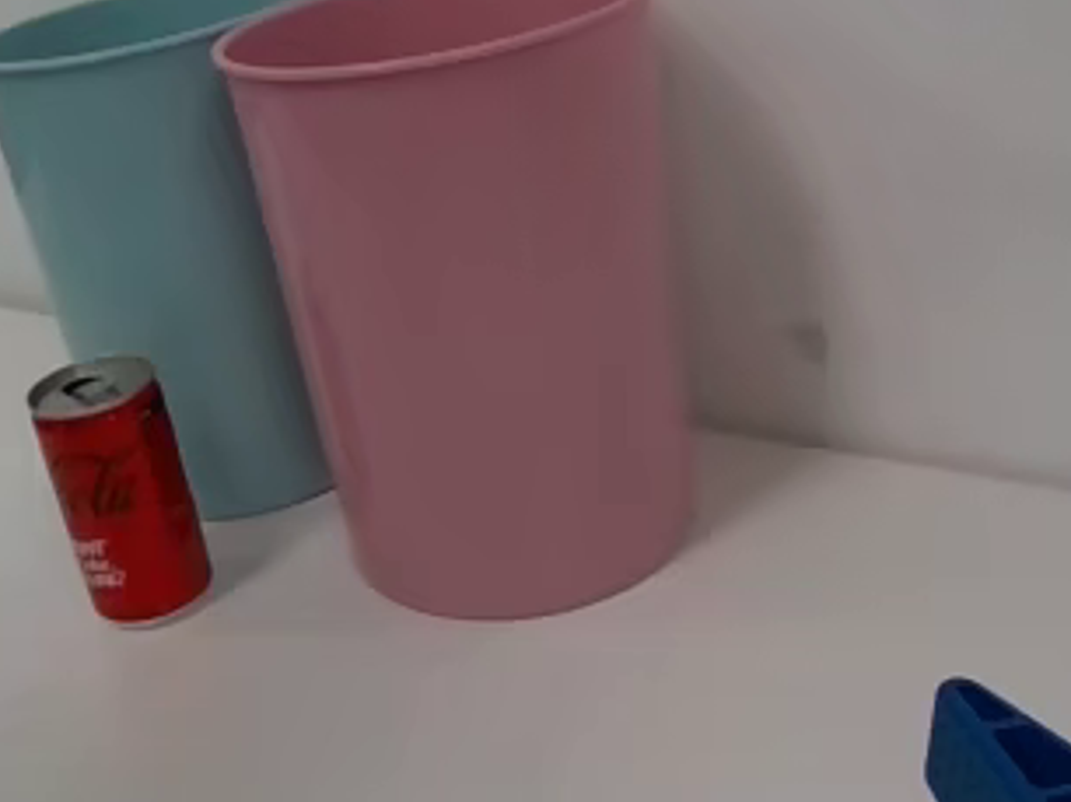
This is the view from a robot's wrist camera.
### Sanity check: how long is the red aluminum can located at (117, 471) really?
11.1 cm.

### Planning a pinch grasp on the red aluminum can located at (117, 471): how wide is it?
4.9 cm.

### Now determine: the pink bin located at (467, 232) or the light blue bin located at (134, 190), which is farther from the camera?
The light blue bin.

